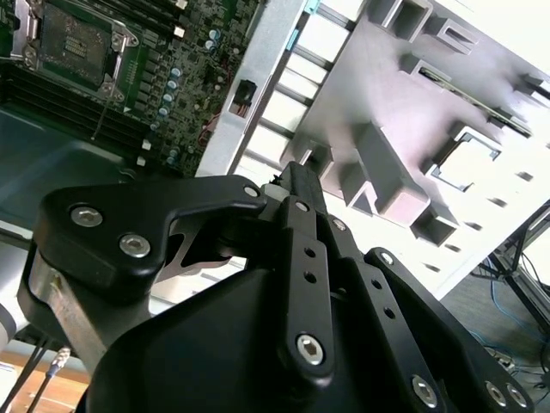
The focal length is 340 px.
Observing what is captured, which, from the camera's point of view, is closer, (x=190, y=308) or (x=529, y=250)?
(x=190, y=308)

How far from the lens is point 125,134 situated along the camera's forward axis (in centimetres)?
35.1

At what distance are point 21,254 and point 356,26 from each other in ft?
1.528

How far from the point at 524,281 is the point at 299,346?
1345 millimetres

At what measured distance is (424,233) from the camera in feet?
1.314

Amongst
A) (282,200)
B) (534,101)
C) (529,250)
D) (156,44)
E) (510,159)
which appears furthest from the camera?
(529,250)

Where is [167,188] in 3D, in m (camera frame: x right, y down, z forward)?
(-0.030, -0.005, 0.095)

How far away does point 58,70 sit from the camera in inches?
12.54

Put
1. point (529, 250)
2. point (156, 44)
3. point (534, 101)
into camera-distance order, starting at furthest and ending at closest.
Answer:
point (529, 250), point (534, 101), point (156, 44)

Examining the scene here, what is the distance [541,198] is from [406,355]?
17.49 inches

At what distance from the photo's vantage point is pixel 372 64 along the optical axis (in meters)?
0.325

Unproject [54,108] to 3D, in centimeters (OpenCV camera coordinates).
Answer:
(-22.0, -9.6, 33.9)

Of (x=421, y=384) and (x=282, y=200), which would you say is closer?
(x=421, y=384)

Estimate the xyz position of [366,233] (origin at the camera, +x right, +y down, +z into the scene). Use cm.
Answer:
(11.9, 3.7, 43.7)

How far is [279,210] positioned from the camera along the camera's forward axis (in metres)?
0.119

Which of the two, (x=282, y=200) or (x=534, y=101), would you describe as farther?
(x=534, y=101)

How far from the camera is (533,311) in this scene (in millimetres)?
1007

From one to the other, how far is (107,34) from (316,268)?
31.6 centimetres

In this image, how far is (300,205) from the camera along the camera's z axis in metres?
0.124

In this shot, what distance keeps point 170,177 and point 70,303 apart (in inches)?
12.53

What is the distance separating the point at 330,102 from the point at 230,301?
1.002ft

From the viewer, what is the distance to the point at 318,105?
1.139 feet

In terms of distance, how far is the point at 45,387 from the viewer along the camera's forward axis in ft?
1.612
